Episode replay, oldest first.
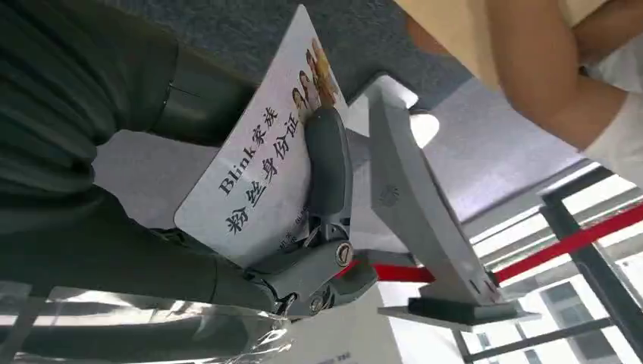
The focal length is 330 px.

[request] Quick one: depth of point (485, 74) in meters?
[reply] 0.470 m
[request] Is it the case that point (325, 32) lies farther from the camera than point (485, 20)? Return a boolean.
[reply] True
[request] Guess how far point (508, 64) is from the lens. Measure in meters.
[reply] 0.426 m
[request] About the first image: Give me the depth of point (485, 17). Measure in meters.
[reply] 0.398 m
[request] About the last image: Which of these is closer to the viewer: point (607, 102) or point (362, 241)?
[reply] Point (607, 102)
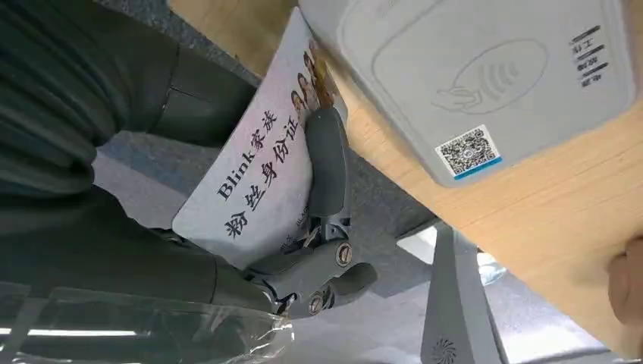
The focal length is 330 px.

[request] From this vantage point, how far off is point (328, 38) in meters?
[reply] 0.116 m
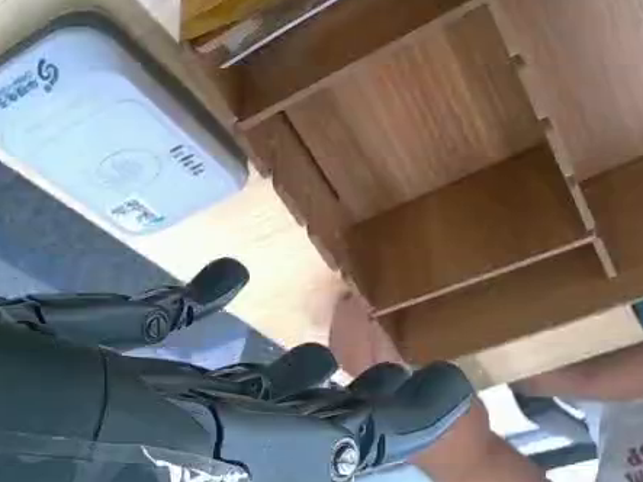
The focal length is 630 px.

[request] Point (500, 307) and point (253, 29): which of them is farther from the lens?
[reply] Point (500, 307)
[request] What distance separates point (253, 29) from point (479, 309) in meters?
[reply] 0.160 m
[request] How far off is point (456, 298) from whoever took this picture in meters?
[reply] 0.298 m
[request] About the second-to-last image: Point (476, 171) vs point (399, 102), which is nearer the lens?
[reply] Point (399, 102)
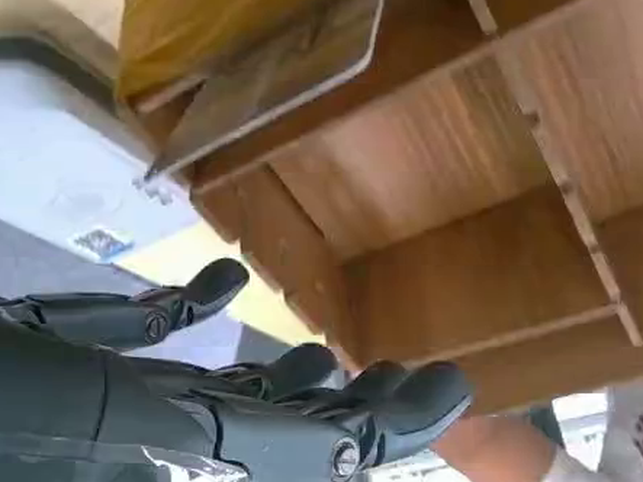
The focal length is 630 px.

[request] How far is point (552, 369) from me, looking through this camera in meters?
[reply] 0.241 m
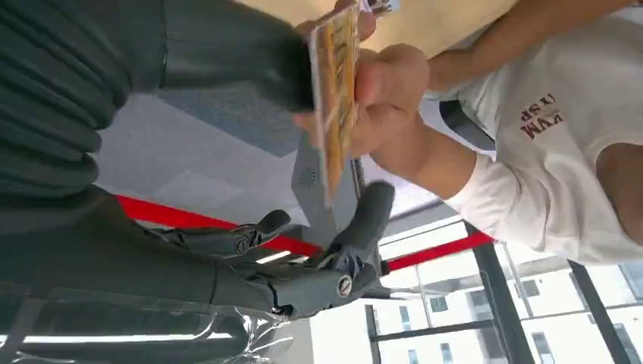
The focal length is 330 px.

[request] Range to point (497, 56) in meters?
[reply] 0.510 m
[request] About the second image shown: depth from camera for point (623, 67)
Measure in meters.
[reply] 0.118 m
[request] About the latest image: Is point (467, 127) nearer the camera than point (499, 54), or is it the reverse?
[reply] Point (499, 54)
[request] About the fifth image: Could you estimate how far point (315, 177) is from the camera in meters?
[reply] 1.343 m
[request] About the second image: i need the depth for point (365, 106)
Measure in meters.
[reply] 0.172 m
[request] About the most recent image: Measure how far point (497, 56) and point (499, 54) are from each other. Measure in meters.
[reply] 0.004 m
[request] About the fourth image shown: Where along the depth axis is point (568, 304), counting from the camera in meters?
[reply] 0.221 m
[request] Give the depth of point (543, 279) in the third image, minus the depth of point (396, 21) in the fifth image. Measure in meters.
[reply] -0.192 m
